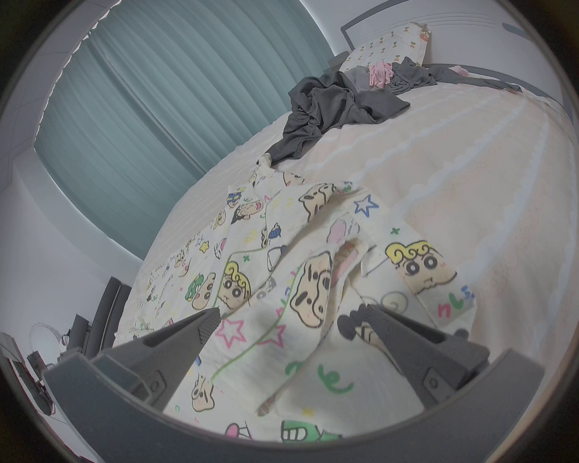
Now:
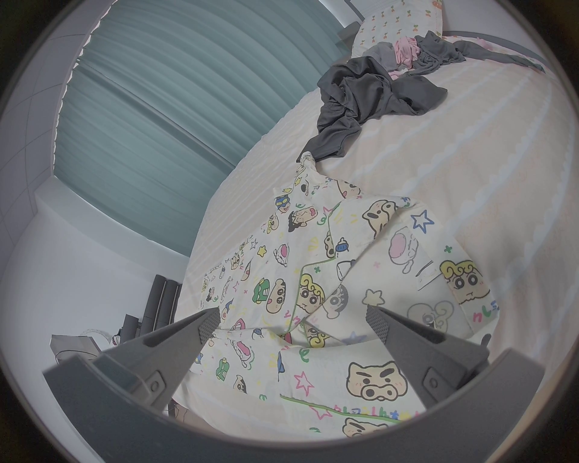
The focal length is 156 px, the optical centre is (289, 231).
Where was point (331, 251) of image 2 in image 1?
[266, 241]
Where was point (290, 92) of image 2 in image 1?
[272, 109]
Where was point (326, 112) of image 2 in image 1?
[292, 120]
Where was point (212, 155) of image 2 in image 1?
[185, 159]
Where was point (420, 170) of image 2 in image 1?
[369, 163]
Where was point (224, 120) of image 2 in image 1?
[204, 126]
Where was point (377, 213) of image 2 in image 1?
[314, 195]
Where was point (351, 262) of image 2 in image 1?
[281, 249]
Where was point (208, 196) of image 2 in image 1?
[175, 201]
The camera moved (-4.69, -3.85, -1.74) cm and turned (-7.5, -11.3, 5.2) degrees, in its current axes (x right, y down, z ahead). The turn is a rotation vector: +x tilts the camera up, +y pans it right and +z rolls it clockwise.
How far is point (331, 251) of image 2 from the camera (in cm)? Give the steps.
Match in image 1: (266, 241)
Lens distortion: small
With the camera's turn undone = (266, 241) rotated by (7.5, 11.3, -5.2) degrees = (297, 221)
Parallax in x = 297 − 331 = -34 px
Pixels from centre = 297 − 289 = 8 px
Depth = (focal length × move right − pixels from centre × move ahead) / parallax = (156 × (-4.69) − 8 × (-1.74)) / (-34) = (-731.64 − (-13.92)) / (-34) = -717.72 / (-34) = 21.1 cm
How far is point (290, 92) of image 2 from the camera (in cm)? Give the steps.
Match in image 1: (272, 109)
Lens distortion: too large to triangulate
Depth by eye ≈ 104.8 cm
